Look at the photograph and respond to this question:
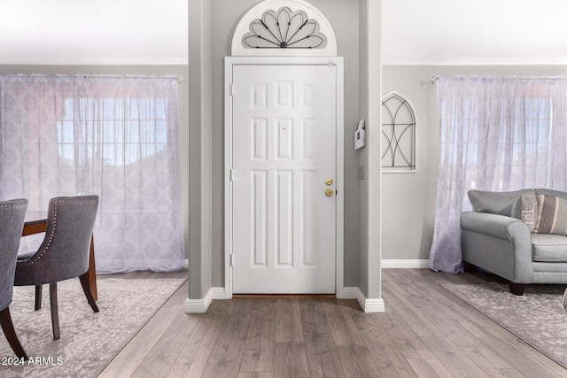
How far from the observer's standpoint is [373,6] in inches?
104

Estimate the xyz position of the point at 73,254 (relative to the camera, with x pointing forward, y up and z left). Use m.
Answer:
(2.32, -0.45, 1.45)

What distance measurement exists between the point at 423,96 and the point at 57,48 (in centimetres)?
436

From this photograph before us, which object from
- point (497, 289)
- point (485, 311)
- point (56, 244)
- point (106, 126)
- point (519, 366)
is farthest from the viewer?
point (106, 126)

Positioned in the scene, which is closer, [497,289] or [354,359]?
[354,359]

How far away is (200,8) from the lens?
8.69ft

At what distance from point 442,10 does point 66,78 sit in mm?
4201

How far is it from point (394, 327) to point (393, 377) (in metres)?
0.67

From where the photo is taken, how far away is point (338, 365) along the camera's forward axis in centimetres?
182

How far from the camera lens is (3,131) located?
13.2ft

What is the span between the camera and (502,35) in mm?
3547

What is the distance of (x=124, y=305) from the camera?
110 inches

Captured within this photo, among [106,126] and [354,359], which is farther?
[106,126]

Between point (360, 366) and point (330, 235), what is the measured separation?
50.9 inches

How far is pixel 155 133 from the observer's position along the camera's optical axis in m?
4.06

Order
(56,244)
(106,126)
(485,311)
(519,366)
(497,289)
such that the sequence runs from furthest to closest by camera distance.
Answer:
(106,126), (497,289), (485,311), (56,244), (519,366)

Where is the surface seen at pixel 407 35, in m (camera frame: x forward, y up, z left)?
(3.55, 1.62, -1.32)

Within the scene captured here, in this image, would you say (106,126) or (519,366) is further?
(106,126)

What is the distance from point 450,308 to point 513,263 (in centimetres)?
85

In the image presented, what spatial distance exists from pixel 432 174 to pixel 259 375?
336 cm

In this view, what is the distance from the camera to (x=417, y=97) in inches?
164

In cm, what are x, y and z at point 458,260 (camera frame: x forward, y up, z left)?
(399, -85, -208)

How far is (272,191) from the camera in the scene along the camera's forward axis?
2.99 metres
